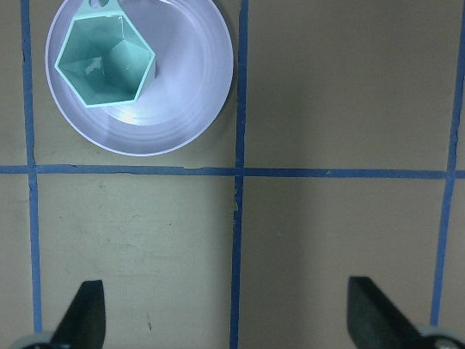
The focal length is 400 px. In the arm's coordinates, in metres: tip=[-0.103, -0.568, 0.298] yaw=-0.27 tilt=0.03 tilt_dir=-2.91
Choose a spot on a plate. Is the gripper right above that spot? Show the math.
Plate: at (183, 26)
Spot straight below the gripper: (210, 162)
Gap right in the picture ≈ -0.029 m
Gap up in the picture ≈ 0.153 m
Picture right, in the arm's axes = (cos(yaw), sin(yaw)) = (cos(-0.27), sin(-0.27)) = (0.964, -0.267)
Picture up, in the arm's axes = (-sin(yaw), cos(yaw)) = (0.267, 0.964)
Move = gap right × picture right + gap up × picture up = -0.029 × (0.964, -0.267) + 0.153 × (0.267, 0.964) = (0.013, 0.155) m
Goal = tip + move = (-0.103, -0.568) + (0.013, 0.155) = (-0.090, -0.413) m
Distance to move = √(0.013² + 0.155²) = 0.156 m
Lined up (within 0.02 m)? 0.156 ≥ 0.02, so no
